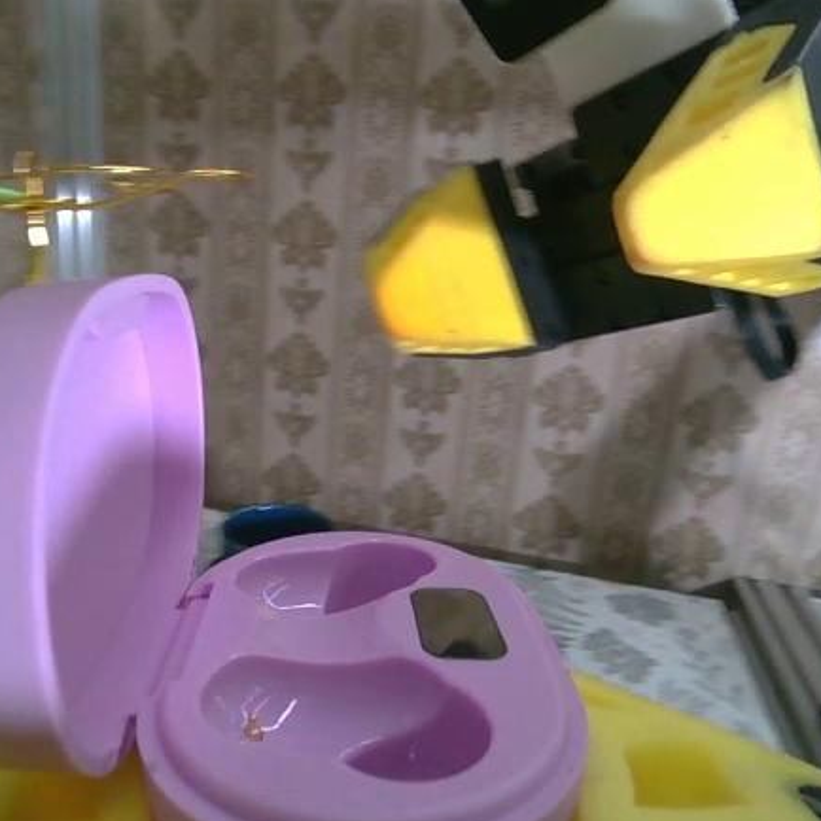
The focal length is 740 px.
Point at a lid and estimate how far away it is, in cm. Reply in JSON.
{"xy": [29, 680], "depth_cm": 4.7}
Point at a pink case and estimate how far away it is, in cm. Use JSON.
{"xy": [453, 778], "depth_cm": 5.3}
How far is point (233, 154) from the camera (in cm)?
74.8
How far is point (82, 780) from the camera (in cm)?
6.4
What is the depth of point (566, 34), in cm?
20.4
